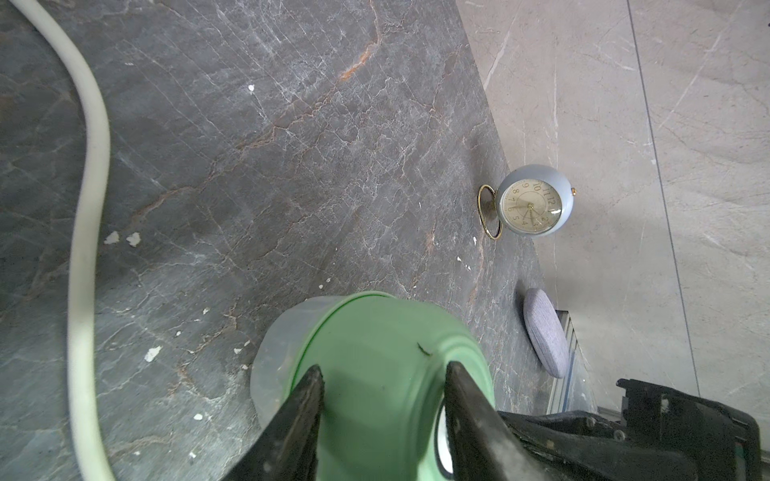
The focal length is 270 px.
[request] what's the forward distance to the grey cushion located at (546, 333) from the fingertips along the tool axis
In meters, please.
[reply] Approx. 0.228 meters.
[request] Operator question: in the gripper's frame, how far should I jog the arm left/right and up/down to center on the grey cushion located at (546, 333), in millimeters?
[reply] Right: 240 millimeters, down: 221 millimeters.
